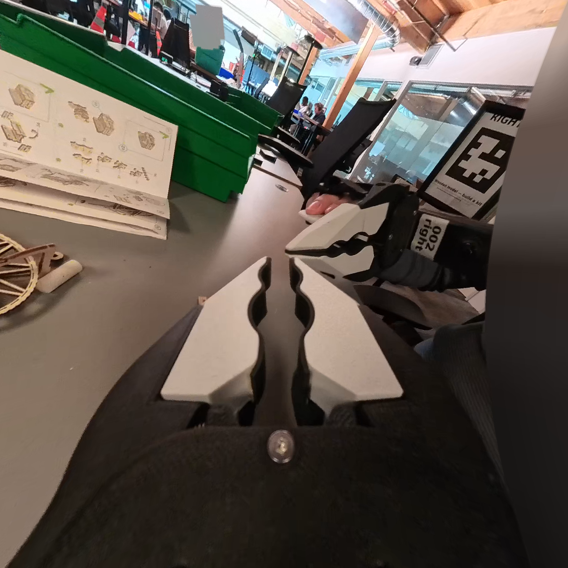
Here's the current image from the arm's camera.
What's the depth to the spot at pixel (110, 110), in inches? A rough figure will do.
10 inches, roughly.
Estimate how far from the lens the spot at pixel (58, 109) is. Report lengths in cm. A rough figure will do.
I'd estimate 24 centimetres.
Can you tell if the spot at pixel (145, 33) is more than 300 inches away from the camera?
No.
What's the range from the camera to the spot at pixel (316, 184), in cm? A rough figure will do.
I'd say 108 centimetres.
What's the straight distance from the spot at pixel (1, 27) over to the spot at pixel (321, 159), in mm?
Straight line: 1123 millimetres.
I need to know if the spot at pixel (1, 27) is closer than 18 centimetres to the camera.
No.
